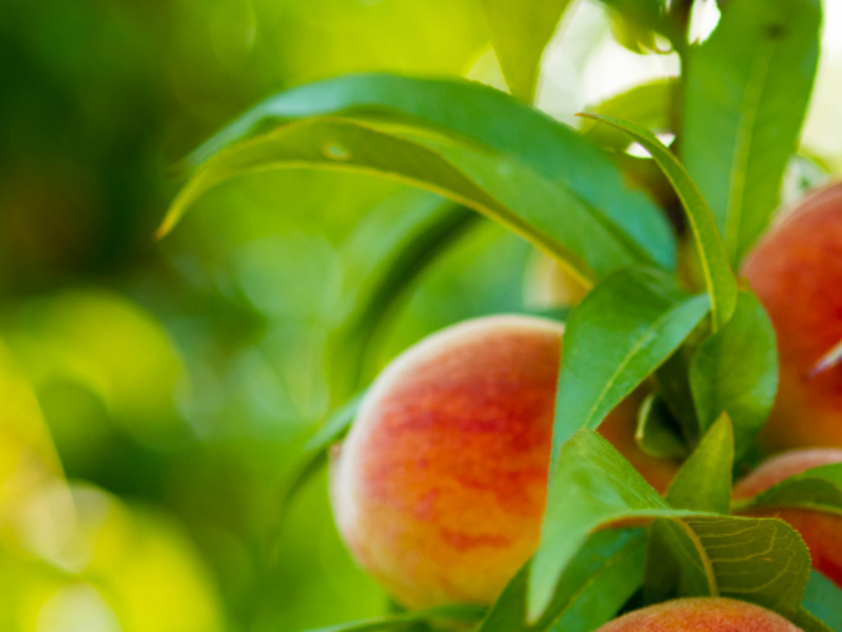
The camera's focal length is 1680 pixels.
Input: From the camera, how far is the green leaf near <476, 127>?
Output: 14.6 inches
